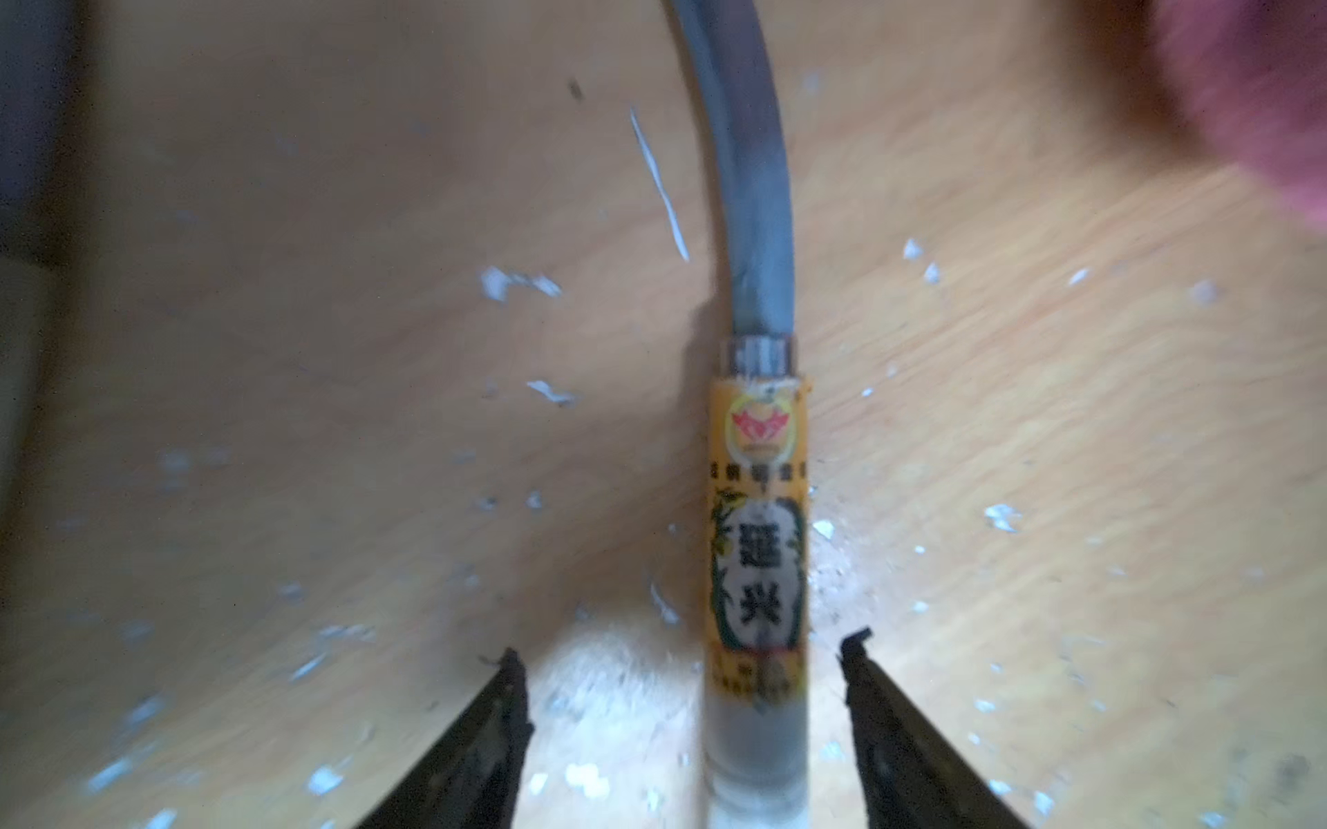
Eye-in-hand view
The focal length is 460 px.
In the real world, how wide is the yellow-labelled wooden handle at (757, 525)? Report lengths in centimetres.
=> 2.0 centimetres.
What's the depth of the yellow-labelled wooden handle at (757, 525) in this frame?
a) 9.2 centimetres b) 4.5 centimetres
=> a
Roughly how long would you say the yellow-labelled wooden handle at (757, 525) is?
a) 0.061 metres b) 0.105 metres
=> a
